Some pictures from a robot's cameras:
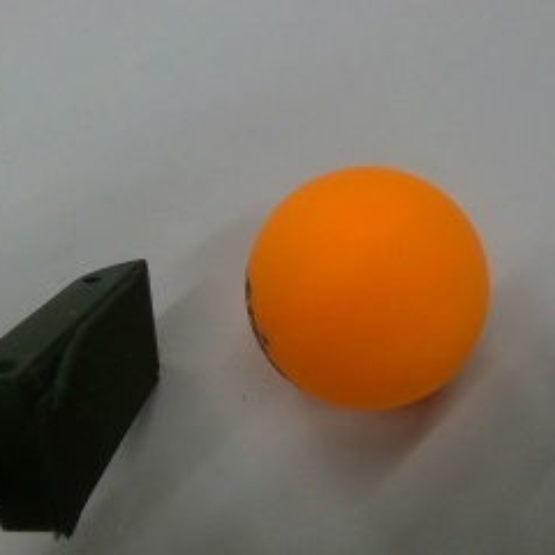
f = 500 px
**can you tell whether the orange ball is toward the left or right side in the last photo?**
Right.

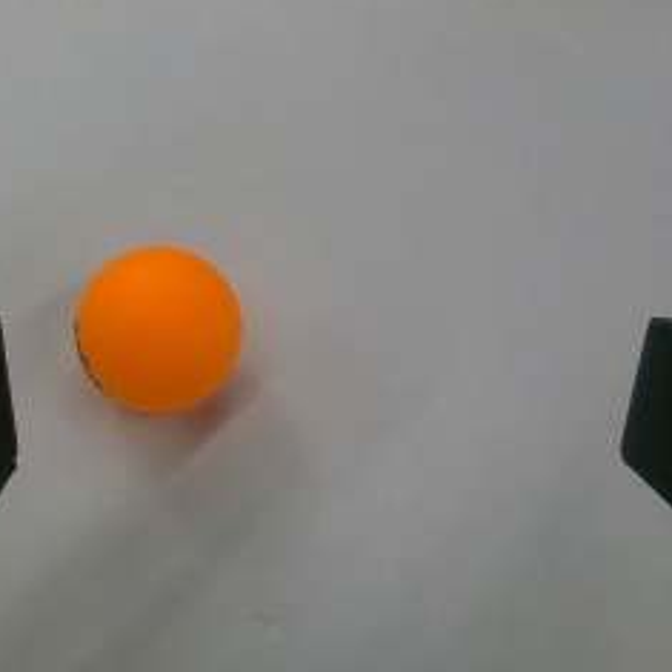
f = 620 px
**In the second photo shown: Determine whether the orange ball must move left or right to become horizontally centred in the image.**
Right.

